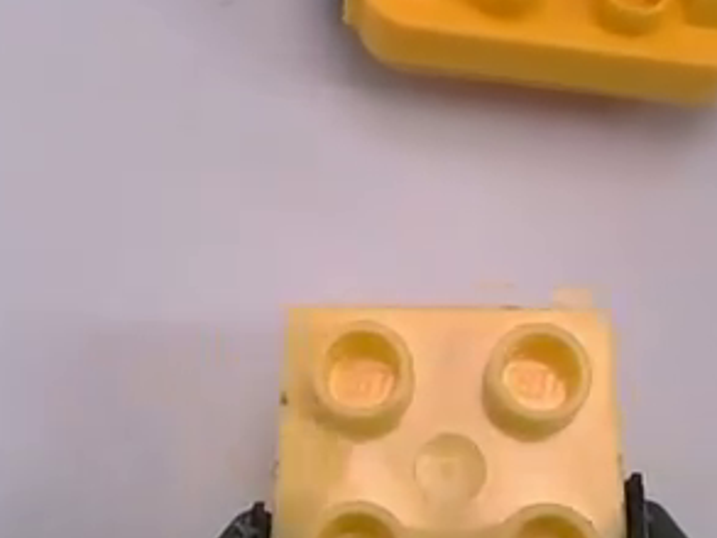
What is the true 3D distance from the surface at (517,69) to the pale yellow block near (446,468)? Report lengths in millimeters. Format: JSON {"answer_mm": 56}
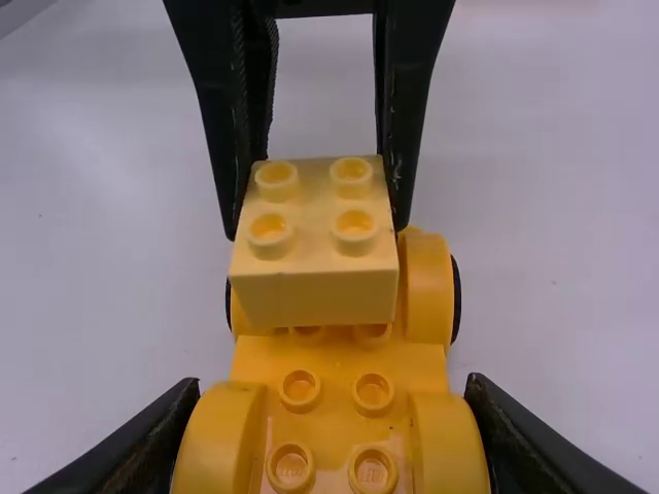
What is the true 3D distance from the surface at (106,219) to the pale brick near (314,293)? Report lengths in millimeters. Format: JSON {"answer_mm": 120}
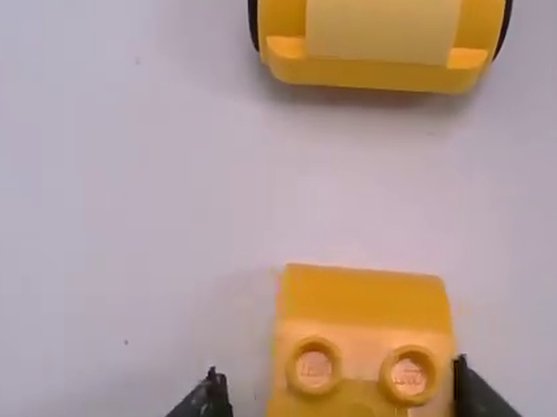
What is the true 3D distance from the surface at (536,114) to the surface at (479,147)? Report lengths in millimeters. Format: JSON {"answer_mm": 20}
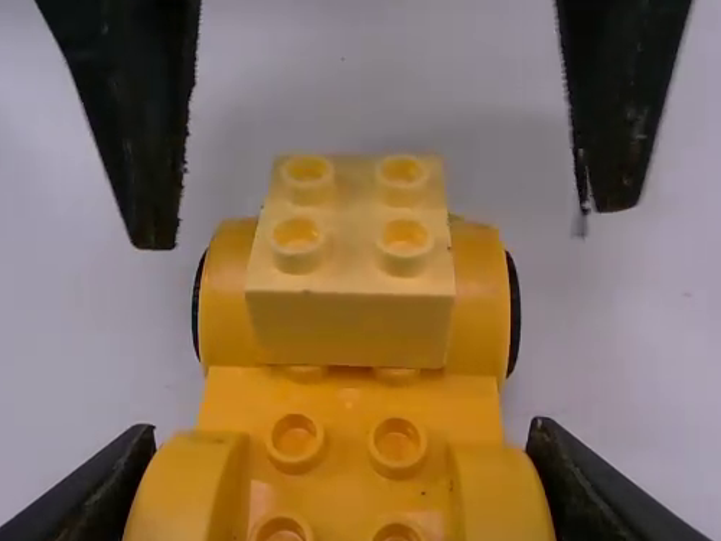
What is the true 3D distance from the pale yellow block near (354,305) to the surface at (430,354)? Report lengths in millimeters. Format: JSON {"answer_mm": 17}
